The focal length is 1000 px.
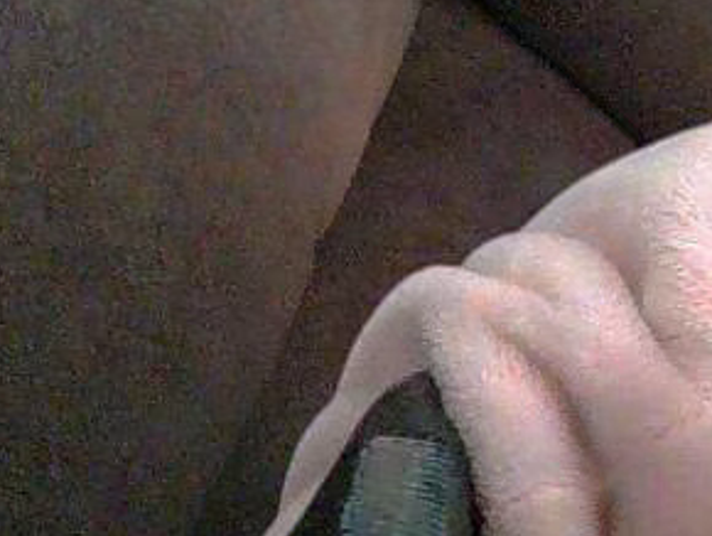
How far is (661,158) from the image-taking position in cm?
9.9

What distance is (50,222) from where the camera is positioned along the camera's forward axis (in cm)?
20.0

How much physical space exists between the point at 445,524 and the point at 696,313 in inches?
1.14

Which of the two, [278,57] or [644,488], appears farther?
[278,57]

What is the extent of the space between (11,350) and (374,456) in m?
0.13

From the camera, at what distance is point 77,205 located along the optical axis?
0.676ft

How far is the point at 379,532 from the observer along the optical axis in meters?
0.07

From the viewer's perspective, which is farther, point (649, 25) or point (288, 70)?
point (649, 25)

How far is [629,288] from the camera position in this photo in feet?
0.29

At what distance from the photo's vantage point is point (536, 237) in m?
0.10

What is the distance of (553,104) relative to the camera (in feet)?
1.88

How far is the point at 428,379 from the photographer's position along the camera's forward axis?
87mm

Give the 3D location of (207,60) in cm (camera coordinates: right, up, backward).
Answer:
(-3.4, 4.9, -24.9)

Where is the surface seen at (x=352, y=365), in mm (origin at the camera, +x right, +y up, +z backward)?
(0, -10, -97)

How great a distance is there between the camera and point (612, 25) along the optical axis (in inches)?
23.16

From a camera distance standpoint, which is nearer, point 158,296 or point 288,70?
point 158,296

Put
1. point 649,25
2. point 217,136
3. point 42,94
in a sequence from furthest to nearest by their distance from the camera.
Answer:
point 649,25 > point 217,136 > point 42,94

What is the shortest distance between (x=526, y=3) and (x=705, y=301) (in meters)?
0.53

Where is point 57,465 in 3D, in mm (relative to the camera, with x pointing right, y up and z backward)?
(-56, -38, -200)

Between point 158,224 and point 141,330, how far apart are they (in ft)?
0.08

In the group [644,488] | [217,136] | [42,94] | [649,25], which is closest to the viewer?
[644,488]

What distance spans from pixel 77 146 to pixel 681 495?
0.16 m

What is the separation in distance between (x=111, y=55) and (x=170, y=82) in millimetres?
18
